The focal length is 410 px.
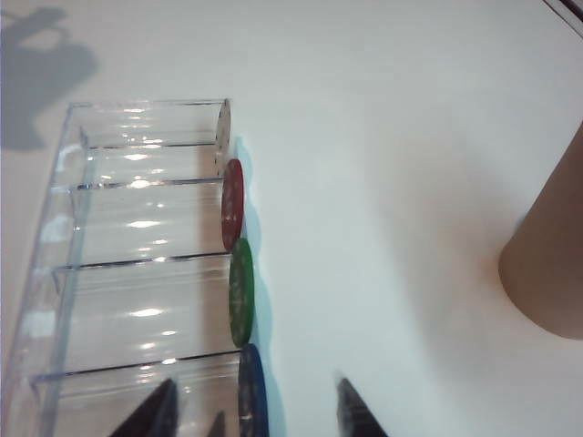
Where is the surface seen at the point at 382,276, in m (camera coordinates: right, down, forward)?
(0.038, 0.026, 0.183)

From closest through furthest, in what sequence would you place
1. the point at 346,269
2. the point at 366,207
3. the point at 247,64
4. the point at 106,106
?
the point at 346,269 < the point at 366,207 < the point at 106,106 < the point at 247,64

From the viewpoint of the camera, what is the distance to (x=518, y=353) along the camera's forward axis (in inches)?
6.61

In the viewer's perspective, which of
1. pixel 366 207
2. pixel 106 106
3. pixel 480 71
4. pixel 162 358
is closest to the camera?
pixel 162 358

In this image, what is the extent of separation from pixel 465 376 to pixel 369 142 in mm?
131

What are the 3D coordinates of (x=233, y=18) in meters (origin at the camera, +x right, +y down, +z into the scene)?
(-0.046, -0.145, 0.304)

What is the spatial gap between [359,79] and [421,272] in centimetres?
14.6

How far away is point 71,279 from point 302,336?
9.5 centimetres

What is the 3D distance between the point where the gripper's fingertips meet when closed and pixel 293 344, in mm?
66

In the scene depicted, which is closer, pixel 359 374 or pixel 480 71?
pixel 359 374

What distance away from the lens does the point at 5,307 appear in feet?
0.516

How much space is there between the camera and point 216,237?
18.5cm

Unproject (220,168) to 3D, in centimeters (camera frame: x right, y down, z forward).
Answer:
(-3.6, -2.3, 19.5)

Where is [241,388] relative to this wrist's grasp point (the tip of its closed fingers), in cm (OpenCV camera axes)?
(-0.9, 1.9, 4.0)

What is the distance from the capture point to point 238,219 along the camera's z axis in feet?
0.517

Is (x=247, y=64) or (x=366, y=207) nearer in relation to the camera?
(x=366, y=207)

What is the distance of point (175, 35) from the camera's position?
0.282 metres

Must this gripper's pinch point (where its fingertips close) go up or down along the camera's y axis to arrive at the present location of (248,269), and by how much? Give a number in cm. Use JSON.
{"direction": "up", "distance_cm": 2.0}

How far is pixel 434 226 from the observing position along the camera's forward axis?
20.4 centimetres

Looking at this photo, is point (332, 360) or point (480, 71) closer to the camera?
point (332, 360)

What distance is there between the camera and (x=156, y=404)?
0.274ft

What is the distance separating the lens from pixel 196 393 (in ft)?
0.477

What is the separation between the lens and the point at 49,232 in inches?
7.03

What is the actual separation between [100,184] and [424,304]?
157mm

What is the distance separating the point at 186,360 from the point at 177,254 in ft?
0.150

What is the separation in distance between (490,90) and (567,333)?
0.174 metres

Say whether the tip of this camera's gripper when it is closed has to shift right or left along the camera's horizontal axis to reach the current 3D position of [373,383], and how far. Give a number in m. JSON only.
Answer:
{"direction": "right", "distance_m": 0.037}
